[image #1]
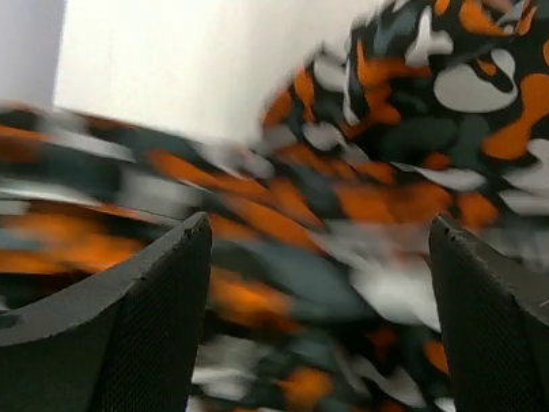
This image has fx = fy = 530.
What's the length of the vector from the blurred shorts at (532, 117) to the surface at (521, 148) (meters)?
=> 0.019 m
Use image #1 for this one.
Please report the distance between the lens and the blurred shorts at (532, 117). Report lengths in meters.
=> 0.301 m
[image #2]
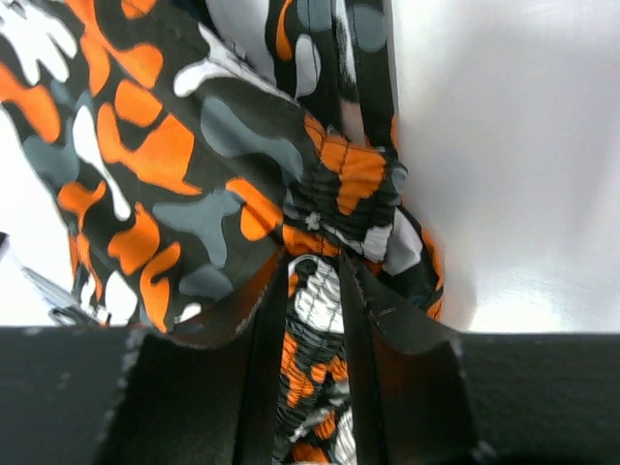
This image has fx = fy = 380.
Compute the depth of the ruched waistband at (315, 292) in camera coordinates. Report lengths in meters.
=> 0.137 m
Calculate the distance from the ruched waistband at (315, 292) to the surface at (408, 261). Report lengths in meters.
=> 0.035 m
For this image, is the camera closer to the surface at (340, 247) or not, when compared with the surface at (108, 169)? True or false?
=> true
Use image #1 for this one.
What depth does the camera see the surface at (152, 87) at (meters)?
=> 0.614 m
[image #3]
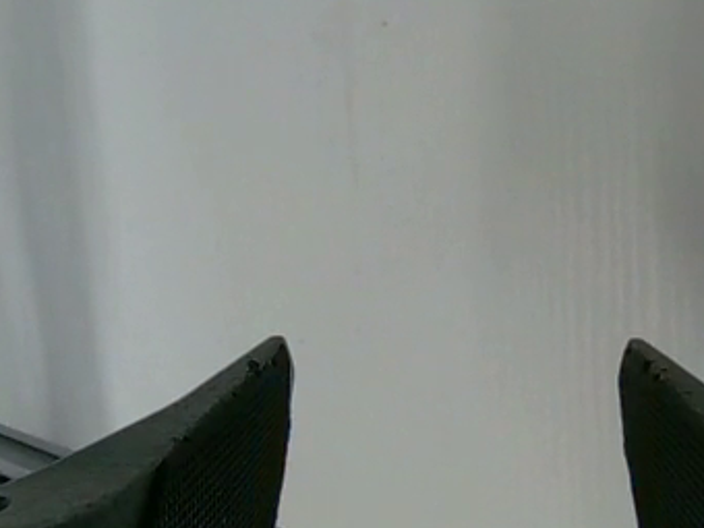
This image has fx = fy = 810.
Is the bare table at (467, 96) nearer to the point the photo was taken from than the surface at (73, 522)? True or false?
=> false
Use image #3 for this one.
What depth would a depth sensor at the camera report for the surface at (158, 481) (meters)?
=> 0.105 m
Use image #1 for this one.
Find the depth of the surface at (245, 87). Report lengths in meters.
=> 0.518 m
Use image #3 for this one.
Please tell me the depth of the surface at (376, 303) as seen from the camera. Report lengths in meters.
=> 0.350 m
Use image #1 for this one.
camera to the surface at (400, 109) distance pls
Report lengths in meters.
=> 0.332 m
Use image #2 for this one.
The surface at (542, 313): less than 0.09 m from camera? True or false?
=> false
